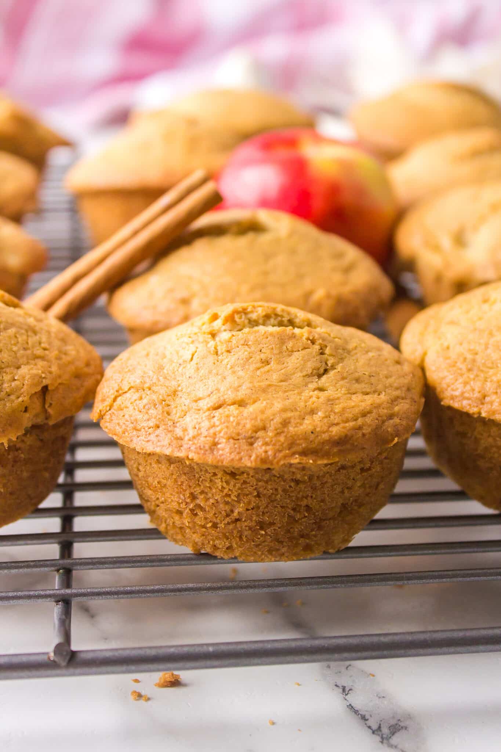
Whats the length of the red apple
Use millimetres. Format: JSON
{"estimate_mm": 62}

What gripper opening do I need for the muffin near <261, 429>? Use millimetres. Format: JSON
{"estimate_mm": 82}

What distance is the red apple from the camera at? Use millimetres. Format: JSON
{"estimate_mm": 427}

